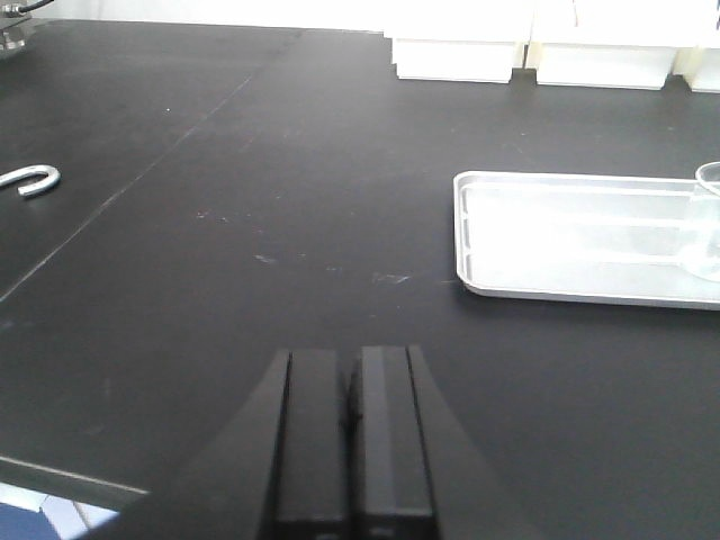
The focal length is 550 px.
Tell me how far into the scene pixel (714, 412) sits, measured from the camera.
27.8 centimeters
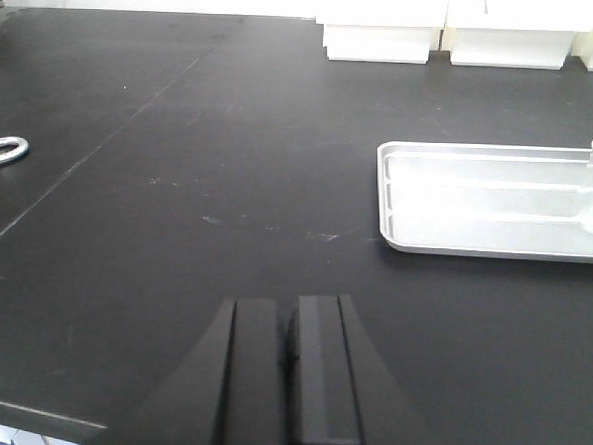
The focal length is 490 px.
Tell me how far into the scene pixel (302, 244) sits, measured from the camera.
36.6 centimeters
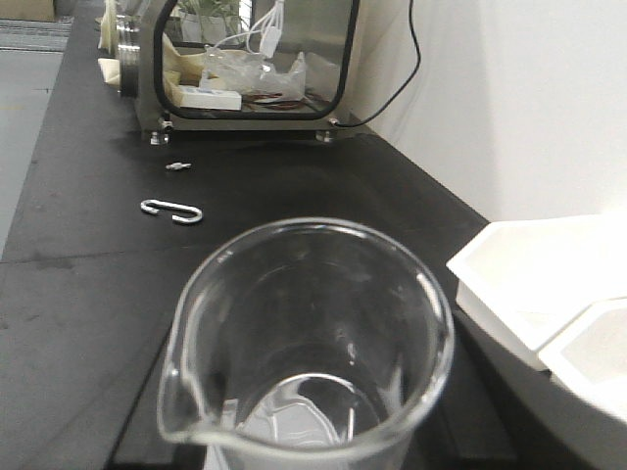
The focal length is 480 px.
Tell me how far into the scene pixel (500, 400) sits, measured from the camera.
8.6 centimeters
